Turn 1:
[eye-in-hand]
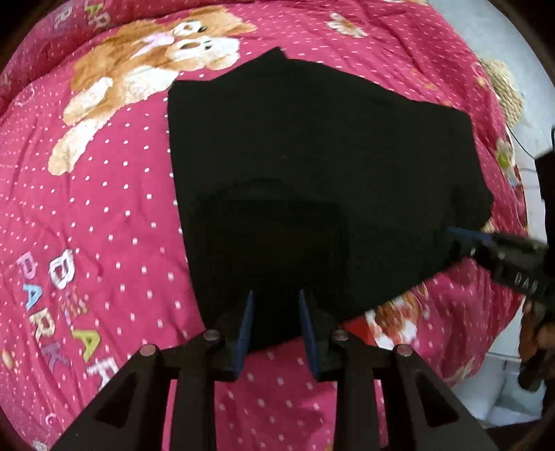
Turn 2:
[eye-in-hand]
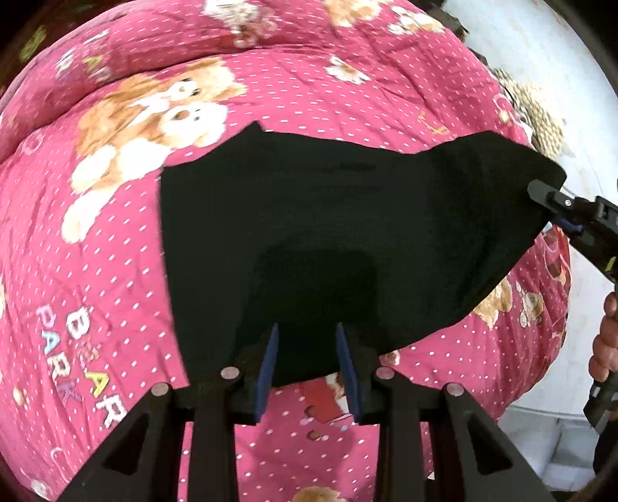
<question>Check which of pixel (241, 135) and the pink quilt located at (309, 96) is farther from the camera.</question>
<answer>the pink quilt located at (309, 96)</answer>
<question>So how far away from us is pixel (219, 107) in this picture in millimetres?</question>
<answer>213 mm</answer>
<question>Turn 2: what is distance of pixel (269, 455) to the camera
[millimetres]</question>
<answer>149 mm</answer>
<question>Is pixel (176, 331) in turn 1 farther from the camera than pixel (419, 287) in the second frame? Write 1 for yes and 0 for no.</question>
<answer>0</answer>
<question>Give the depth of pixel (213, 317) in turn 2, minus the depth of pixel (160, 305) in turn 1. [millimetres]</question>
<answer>49 mm</answer>
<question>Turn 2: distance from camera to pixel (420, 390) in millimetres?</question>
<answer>69 mm</answer>
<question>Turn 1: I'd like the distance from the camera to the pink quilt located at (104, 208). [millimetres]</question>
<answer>113 mm</answer>
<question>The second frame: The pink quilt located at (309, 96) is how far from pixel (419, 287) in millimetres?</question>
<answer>259 mm</answer>
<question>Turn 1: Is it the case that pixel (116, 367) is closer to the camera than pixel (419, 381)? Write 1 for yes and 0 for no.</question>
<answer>0</answer>
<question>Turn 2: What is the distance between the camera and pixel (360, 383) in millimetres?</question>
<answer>74 mm</answer>
